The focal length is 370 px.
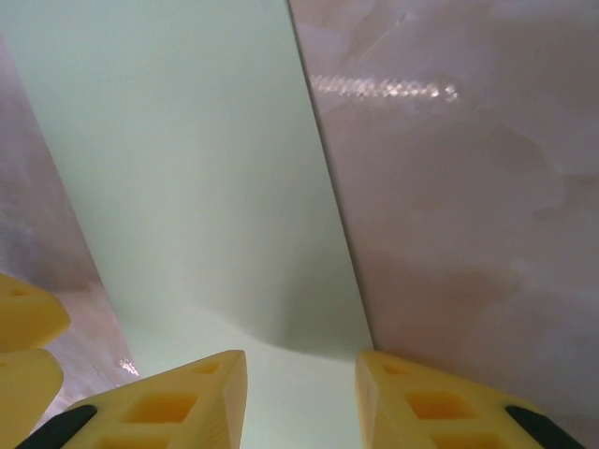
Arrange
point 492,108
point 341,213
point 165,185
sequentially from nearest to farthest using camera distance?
point 492,108, point 341,213, point 165,185

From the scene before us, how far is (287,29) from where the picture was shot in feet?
0.244

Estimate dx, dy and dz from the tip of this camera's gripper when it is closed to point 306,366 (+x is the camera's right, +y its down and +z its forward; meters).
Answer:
(0.001, 0.003, 0.009)

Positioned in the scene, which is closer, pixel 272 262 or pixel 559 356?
pixel 559 356

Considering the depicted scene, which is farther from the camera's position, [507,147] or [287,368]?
[287,368]

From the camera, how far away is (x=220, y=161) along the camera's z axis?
3.69 inches

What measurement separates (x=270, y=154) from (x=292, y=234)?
0.020 metres

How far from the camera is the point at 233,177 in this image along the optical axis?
93mm

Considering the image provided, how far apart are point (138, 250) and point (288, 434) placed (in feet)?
0.254

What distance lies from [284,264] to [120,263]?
7.0 cm

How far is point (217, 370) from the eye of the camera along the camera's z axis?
0.078m

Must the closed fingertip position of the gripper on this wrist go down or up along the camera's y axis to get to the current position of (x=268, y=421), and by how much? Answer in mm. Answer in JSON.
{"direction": "down", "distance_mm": 28}

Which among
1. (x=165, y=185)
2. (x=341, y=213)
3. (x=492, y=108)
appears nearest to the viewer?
(x=492, y=108)

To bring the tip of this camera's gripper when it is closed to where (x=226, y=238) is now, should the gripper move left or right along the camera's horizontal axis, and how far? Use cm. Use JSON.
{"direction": "left", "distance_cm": 2.1}

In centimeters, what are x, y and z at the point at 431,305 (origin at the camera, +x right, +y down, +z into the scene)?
(2.9, 1.7, 7.9)

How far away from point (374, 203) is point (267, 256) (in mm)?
33

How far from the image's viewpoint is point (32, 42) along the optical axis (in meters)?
0.114

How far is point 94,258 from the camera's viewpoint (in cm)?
13.7

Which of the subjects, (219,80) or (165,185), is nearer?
(219,80)

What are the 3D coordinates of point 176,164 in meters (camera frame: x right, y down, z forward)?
(-0.034, -0.018, 0.101)

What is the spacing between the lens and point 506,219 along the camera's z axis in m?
0.067

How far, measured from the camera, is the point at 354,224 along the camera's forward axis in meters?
0.082

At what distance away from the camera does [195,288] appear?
0.376 ft

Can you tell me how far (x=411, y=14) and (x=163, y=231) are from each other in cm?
8.8

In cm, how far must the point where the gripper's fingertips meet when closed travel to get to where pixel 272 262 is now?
2.8

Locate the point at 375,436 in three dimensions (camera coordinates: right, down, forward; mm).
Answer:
(15, 42, 73)

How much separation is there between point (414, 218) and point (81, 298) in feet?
0.462
